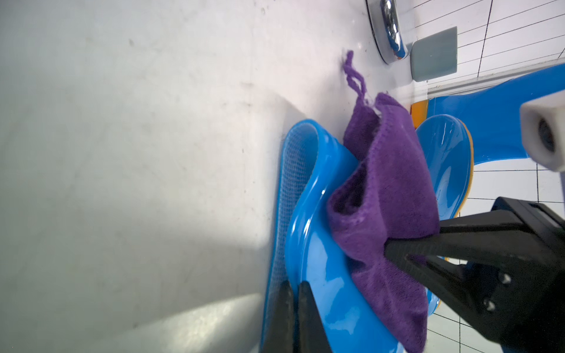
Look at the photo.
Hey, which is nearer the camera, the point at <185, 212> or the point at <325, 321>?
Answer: The point at <185, 212>.
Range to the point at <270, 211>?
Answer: Approximately 10 cm.
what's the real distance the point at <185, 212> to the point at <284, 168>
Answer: Approximately 5 cm.
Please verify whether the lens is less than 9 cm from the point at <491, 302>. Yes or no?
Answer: No.
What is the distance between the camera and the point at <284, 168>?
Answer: Approximately 9 cm.
